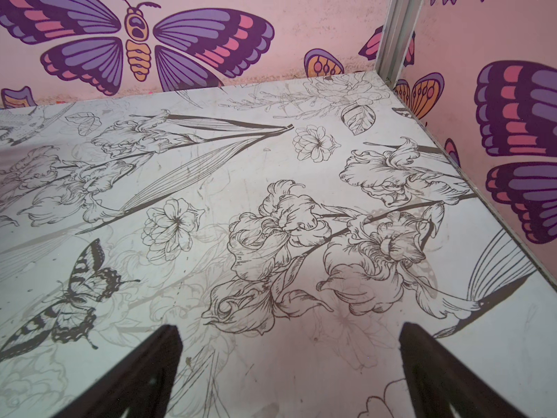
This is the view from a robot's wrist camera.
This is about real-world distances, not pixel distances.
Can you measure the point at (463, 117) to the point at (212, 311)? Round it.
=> 35 cm
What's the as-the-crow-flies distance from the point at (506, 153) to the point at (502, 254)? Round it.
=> 12 cm
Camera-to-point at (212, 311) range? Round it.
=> 18 cm
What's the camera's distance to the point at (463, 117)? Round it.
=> 28 cm
